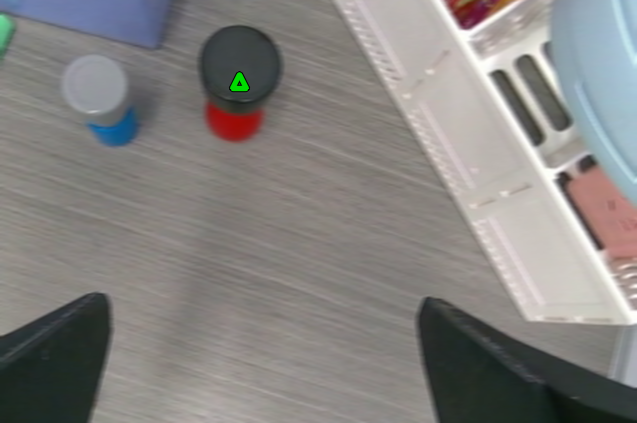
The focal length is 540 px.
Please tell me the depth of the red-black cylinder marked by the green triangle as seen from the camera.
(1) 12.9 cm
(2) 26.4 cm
(2)
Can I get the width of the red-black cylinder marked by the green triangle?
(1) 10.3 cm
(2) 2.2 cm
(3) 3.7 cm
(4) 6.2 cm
(3)
